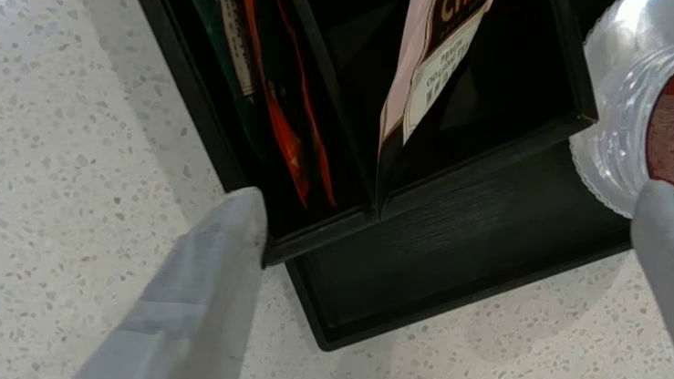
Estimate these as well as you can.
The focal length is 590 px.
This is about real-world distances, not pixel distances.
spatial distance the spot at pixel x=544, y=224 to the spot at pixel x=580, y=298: 4.6 cm
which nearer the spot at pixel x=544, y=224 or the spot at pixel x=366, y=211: the spot at pixel x=366, y=211
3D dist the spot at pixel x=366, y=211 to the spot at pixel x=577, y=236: 13.7 cm
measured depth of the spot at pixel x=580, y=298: 28.3 cm
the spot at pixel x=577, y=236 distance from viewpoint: 27.2 cm
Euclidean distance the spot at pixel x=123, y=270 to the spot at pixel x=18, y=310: 5.2 cm
